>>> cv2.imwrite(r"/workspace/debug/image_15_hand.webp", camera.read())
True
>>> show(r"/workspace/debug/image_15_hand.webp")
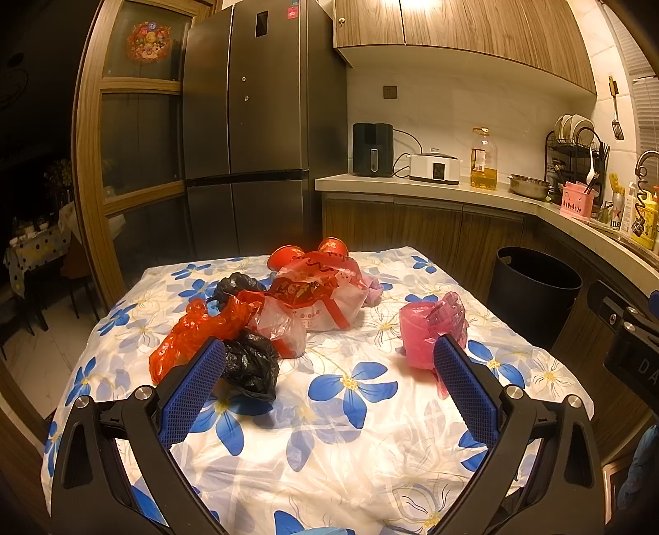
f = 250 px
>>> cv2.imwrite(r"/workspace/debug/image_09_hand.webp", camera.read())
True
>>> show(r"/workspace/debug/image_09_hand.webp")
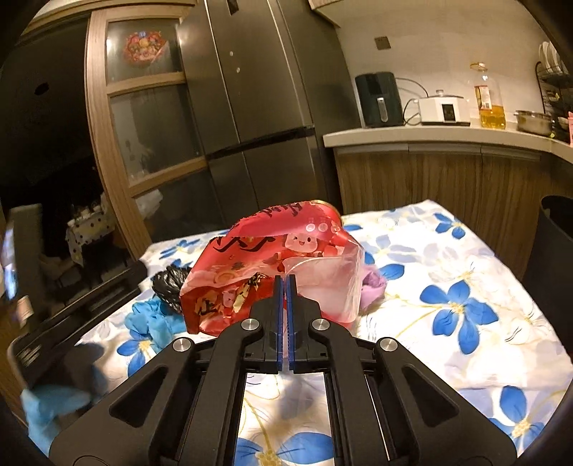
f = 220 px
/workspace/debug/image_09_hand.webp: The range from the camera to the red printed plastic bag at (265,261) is 14.0 centimeters.
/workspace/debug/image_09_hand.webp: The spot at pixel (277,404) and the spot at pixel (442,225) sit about 38.6 centimeters from each other.
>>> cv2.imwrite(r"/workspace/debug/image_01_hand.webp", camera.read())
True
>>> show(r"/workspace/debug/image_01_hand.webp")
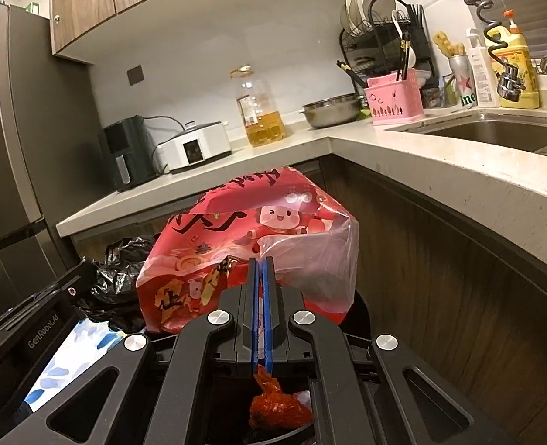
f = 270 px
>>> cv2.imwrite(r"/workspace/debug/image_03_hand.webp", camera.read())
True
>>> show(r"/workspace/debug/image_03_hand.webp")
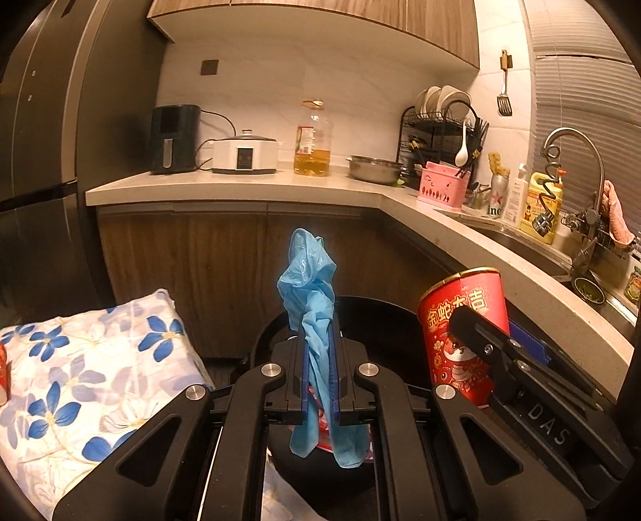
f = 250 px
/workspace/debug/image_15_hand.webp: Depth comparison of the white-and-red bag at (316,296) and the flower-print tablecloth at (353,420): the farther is the white-and-red bag.
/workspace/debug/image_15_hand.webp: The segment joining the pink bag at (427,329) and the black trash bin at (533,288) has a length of 27.1 centimeters.
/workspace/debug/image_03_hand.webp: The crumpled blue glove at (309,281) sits 12.7 centimeters from the camera.
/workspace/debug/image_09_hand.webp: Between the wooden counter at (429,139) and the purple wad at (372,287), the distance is 68.4 centimeters.
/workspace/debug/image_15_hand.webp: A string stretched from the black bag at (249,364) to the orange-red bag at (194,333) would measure 7.8 centimeters.
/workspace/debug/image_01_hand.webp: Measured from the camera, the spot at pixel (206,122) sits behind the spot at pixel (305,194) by 101.2 centimeters.
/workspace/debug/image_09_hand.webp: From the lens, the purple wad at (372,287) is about 19.5 centimeters away.
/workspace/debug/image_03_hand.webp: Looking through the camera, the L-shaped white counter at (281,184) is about 66.8 centimeters away.
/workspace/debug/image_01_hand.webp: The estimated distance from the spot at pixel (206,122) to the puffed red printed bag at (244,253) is 118.7 centimeters.
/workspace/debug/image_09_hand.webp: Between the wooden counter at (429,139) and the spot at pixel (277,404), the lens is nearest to the spot at pixel (277,404).
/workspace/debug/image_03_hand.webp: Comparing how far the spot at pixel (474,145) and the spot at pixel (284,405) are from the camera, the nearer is the spot at pixel (284,405).
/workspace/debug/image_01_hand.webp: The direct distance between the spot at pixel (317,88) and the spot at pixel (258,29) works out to 42.2 centimeters.
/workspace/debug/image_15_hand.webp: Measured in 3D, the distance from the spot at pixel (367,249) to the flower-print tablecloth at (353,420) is 94.1 centimeters.
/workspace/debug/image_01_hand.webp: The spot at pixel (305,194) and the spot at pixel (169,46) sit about 132.7 centimeters from each other.
